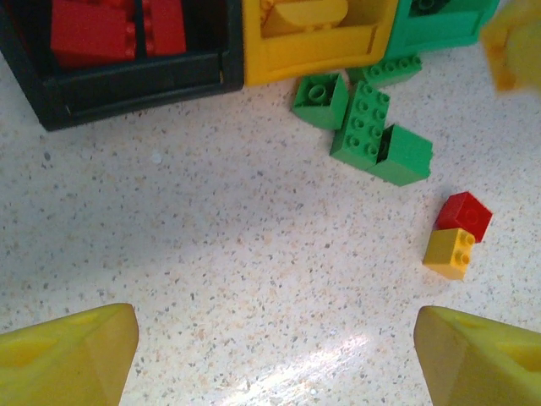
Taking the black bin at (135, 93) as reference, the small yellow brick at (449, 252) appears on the right side in the photo.
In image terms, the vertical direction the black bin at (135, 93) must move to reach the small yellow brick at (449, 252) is down.
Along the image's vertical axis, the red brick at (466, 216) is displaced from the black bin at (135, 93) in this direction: down.
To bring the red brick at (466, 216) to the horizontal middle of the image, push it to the left.
